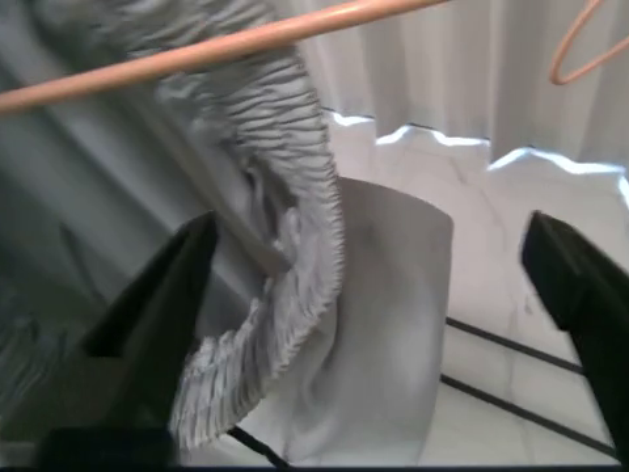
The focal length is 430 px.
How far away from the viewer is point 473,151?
4.373 feet

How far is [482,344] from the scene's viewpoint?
38.65 inches

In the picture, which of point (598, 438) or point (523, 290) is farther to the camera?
point (523, 290)

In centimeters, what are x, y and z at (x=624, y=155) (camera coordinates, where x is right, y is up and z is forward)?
(84.0, 21.9, 108.5)

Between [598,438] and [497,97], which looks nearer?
[598,438]

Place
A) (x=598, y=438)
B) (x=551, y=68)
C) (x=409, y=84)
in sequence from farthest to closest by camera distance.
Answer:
1. (x=409, y=84)
2. (x=551, y=68)
3. (x=598, y=438)

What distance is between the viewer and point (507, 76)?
1.083 m

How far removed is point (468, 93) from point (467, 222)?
38.4 centimetres

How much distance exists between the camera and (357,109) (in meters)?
1.540

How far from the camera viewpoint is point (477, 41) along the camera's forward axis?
1086mm

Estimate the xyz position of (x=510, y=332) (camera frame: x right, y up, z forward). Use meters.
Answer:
(0.466, -0.229, 0.975)

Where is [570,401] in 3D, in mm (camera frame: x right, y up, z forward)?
(544, -352, 857)

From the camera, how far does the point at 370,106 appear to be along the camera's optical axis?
1443mm

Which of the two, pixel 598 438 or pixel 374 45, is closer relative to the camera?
pixel 598 438

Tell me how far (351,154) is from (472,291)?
0.664 m

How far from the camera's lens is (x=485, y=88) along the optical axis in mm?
1176

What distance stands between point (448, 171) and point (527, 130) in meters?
0.254

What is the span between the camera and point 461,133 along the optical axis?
52.89 inches

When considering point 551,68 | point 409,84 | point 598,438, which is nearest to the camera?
point 598,438

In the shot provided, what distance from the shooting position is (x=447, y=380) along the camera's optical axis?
95.5 centimetres

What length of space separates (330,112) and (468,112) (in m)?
0.558

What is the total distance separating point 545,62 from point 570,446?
893mm

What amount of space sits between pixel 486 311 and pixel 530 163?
521mm
